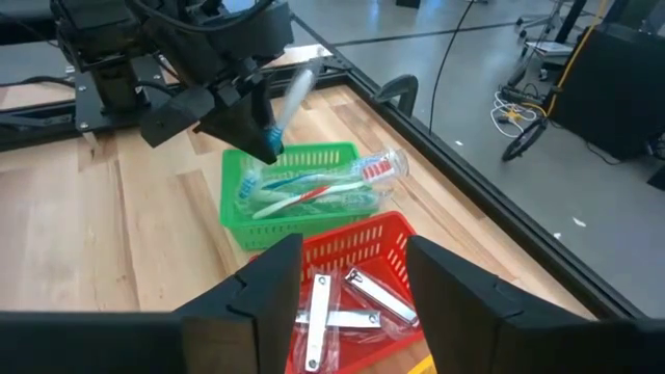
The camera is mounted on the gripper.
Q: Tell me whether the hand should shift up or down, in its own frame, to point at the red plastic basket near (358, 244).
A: down
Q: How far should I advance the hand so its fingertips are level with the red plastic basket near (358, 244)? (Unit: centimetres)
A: 19.2 cm
